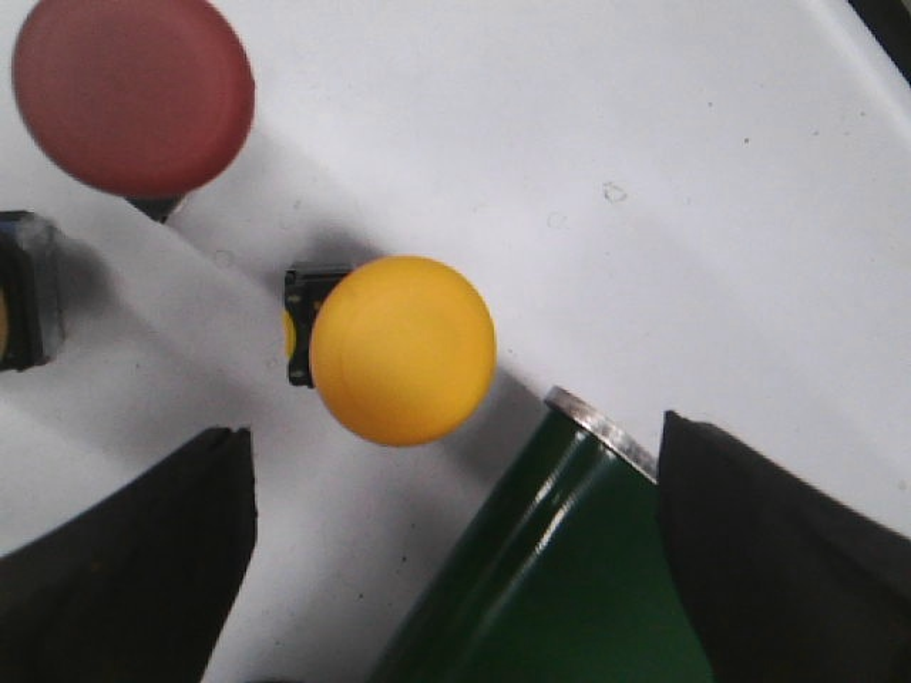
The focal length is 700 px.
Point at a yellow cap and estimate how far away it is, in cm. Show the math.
Pixel: (403, 345)
Endpoints: (403, 256), (403, 444)
Span in pixels = 444 − 256 = 188 px
Actual span ≈ 3.8 cm
Depth = focal length × actual span ÷ span in pixels = 700 × 3.8 ÷ 188 = 14.1 cm
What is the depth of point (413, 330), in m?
0.141
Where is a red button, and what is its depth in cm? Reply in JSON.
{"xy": [134, 88], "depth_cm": 12.0}
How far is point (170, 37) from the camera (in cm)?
12.1
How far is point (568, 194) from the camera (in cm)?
23.1
